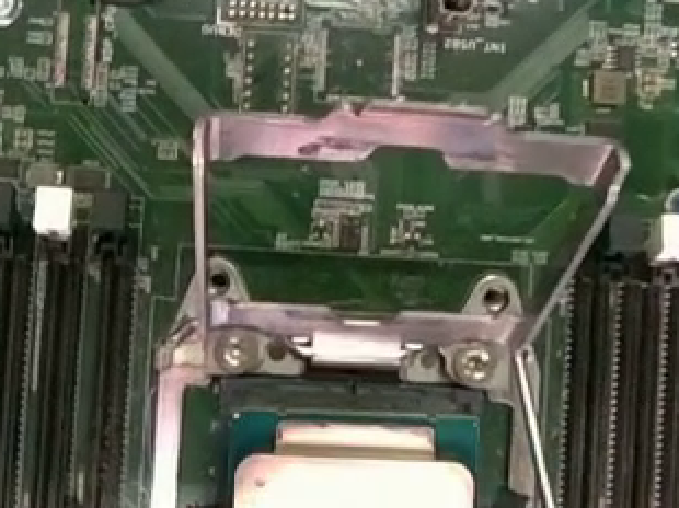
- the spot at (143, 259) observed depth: 172 mm
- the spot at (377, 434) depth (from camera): 162 mm
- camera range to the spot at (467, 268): 179 mm
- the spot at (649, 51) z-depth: 180 mm
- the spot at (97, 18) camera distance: 169 mm
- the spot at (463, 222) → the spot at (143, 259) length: 65 mm
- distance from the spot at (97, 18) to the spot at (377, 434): 97 mm
